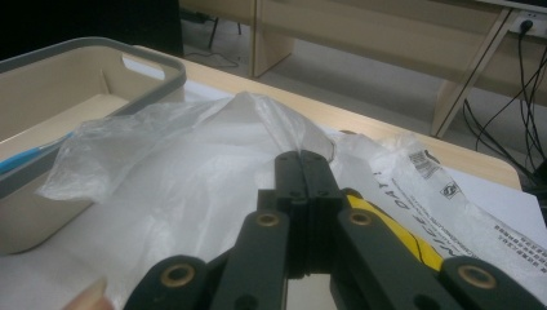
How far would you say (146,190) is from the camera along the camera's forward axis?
31.0 centimetres

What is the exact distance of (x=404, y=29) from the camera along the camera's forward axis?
1.382 metres

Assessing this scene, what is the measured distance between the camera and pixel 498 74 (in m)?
1.292

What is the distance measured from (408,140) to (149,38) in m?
1.519

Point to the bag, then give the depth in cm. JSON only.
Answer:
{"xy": [452, 194], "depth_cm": 30.9}

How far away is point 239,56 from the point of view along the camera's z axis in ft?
7.257

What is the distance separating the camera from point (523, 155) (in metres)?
1.526

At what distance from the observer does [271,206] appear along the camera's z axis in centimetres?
8.3

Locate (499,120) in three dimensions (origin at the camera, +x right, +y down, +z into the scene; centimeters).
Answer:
(143.9, -21.9, 176.6)

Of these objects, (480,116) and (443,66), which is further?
(480,116)

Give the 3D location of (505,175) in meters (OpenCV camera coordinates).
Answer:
(0.346, 0.030, 0.415)

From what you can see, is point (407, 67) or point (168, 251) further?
point (407, 67)

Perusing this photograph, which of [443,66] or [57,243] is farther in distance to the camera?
[443,66]

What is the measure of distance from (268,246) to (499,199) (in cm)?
41.3

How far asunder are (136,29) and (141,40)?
66 millimetres

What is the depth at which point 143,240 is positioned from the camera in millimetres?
272

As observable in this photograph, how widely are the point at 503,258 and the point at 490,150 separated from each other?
1.603 m

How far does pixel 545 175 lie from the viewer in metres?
1.140
